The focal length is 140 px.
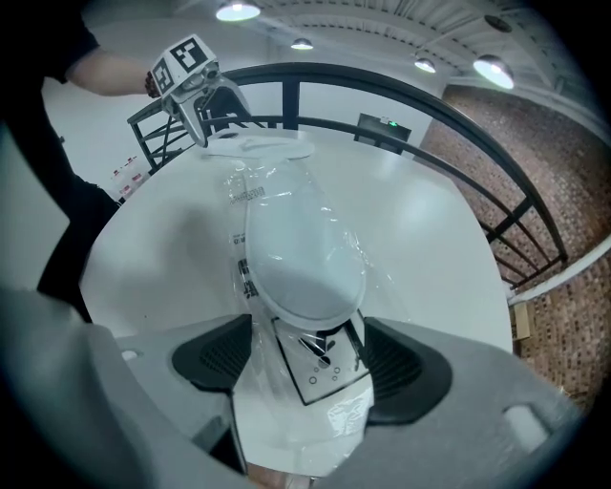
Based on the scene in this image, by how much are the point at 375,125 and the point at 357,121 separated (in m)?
0.653

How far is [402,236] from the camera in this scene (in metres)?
0.180

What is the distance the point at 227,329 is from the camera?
6.3cm

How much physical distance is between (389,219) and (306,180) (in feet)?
0.470

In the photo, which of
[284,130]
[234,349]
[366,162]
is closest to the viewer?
[234,349]

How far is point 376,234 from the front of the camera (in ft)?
0.582

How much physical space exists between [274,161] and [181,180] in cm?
19.4

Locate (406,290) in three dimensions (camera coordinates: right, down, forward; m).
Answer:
(0.110, 0.052, 0.137)

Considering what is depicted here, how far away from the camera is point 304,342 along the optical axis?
0.343 feet

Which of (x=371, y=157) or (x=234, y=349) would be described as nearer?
(x=234, y=349)

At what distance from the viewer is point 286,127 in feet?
1.698

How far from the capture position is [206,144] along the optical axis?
193 millimetres

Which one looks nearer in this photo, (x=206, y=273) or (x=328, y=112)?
(x=206, y=273)

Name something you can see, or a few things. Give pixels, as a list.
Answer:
- slippery plastic bag (339, 420)

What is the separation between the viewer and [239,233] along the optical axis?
0.162 m

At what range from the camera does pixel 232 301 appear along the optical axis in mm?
120

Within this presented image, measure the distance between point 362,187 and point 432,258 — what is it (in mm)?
158

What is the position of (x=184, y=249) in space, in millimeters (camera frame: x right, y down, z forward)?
(-149, 7, 145)
